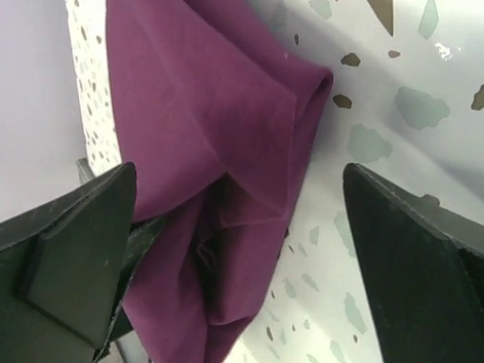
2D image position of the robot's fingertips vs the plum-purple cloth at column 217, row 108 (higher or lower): lower
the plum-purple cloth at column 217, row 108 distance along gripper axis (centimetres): 3.9
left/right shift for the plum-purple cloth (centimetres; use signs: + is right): -1.0
